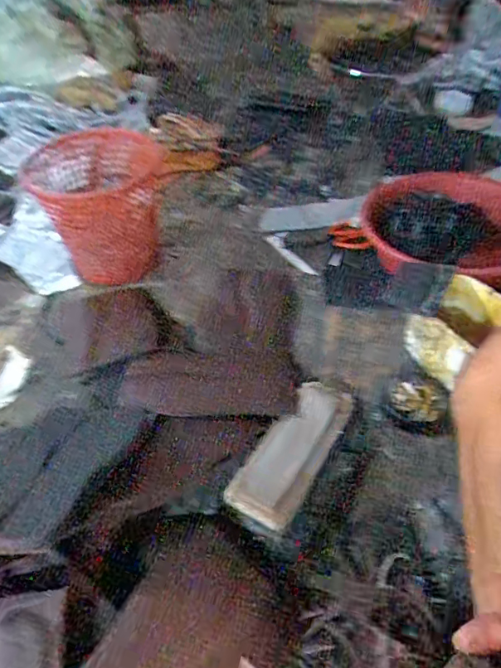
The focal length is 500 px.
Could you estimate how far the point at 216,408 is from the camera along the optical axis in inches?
27.70

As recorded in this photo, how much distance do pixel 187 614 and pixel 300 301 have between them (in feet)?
1.826

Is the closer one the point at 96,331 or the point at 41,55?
the point at 96,331

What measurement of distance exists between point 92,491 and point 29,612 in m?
0.137

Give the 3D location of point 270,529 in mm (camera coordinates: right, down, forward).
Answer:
(25, 241, 615)

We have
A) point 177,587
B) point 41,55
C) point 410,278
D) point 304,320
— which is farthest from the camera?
point 41,55

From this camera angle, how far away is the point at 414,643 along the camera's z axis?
1.614 feet

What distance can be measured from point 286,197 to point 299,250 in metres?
0.132

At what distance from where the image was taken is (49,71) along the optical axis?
2065 mm

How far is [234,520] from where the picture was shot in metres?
0.612

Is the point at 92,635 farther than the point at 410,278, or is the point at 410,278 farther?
the point at 410,278

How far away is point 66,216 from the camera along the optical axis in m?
0.932

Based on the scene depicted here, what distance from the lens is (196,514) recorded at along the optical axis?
60.3cm

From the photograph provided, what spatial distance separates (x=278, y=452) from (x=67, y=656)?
1.104 ft

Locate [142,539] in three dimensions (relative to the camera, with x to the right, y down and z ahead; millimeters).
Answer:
(-123, 234, 565)

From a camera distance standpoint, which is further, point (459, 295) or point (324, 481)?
point (459, 295)

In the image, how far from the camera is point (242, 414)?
2.321ft

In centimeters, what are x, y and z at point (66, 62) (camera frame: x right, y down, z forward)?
(-72.1, -106.6, 195.5)

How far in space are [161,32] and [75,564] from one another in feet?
7.077

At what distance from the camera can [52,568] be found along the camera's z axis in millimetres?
511

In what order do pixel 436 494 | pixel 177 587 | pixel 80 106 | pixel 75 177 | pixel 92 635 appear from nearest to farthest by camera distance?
pixel 92 635
pixel 177 587
pixel 436 494
pixel 75 177
pixel 80 106

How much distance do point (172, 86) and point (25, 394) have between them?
1.862 meters

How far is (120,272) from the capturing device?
0.989 metres
